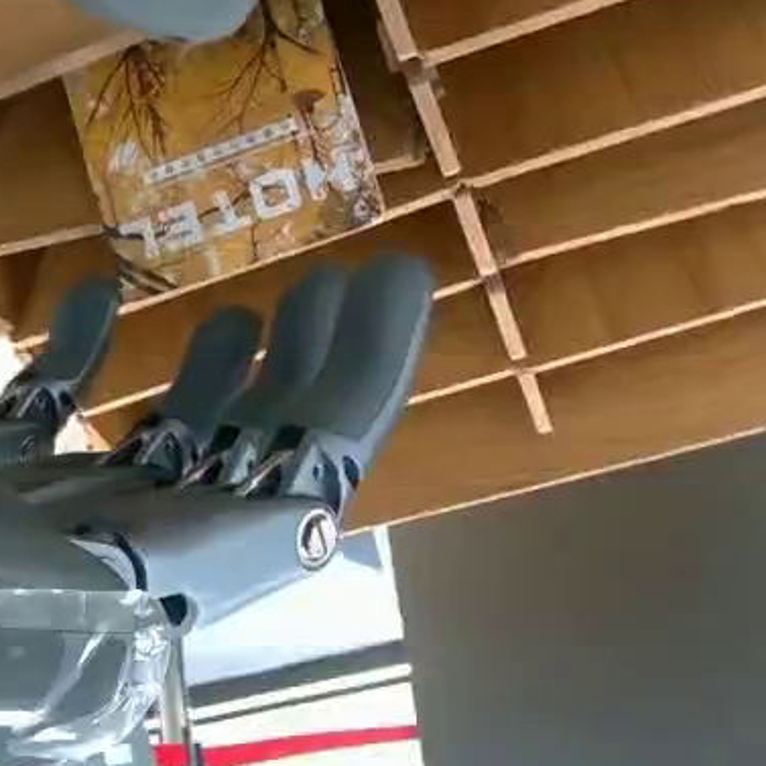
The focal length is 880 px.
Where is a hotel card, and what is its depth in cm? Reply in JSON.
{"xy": [224, 137], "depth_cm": 16.4}
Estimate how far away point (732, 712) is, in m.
0.241
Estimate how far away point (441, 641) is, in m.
0.285
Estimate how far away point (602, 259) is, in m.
0.194
